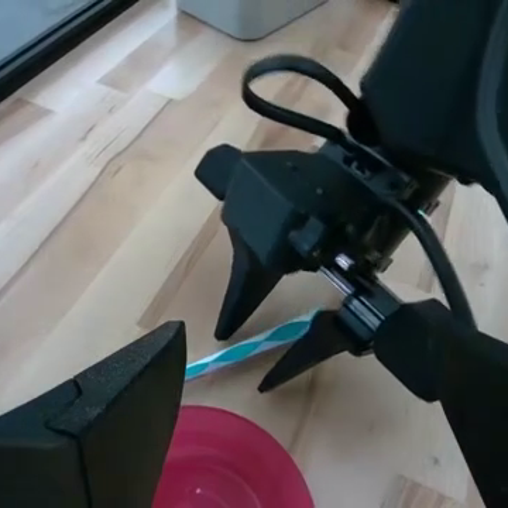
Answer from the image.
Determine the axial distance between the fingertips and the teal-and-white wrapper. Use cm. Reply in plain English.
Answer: The along-axis distance from the fingertips to the teal-and-white wrapper works out to 15.7 cm.
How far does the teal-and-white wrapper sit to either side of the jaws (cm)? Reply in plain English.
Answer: The lateral shift required before the jaws line up with the teal-and-white wrapper is 1.6 cm left.
